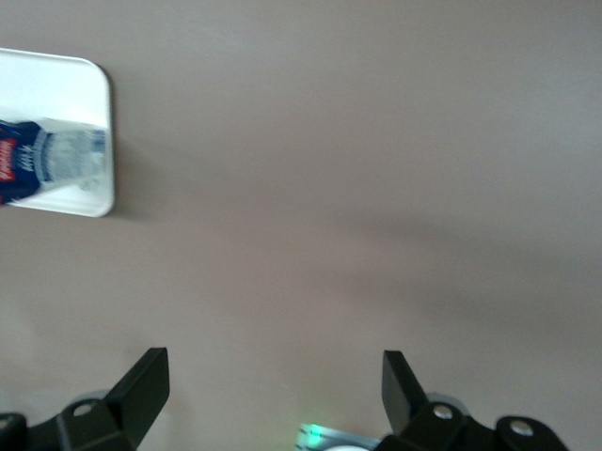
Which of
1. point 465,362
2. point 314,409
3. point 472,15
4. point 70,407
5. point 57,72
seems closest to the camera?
point 70,407

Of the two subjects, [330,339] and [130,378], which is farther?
[330,339]

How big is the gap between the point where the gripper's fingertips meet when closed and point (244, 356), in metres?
0.486

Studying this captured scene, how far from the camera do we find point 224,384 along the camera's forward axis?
635mm

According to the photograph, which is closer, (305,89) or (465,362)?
(305,89)

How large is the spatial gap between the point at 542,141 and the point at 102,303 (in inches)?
27.87

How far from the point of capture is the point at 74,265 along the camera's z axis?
59.0 cm

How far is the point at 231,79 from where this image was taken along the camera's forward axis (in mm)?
484

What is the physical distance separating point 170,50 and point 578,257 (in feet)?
2.081

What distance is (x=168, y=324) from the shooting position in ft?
1.993

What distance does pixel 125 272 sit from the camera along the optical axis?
0.586 meters

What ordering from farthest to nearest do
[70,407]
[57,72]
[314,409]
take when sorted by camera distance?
[314,409], [57,72], [70,407]

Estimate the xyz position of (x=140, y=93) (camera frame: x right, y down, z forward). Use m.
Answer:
(-0.225, -0.185, 0.500)

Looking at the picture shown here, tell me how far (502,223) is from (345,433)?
448mm

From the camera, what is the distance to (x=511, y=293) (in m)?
0.539

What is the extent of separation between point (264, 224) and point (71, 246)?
321 mm

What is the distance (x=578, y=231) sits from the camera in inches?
19.83

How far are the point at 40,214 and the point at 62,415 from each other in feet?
1.911

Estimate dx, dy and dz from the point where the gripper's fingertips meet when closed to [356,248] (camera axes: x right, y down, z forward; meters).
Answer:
(0.090, -0.028, 0.375)

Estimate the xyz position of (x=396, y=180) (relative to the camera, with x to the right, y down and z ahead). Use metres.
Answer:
(0.129, -0.064, 0.505)

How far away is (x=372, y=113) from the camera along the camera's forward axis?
48.1 cm

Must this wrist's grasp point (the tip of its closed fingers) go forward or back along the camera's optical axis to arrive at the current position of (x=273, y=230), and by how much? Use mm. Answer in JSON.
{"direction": "forward", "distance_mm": 379}

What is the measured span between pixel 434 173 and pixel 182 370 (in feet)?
1.729

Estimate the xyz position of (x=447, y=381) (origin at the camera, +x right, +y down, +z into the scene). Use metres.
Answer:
(0.236, 0.255, 0.595)

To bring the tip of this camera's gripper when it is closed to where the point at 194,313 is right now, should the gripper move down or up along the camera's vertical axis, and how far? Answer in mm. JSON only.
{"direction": "down", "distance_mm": 82}

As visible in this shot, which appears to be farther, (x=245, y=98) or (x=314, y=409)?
(x=314, y=409)

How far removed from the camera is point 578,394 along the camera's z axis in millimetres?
580
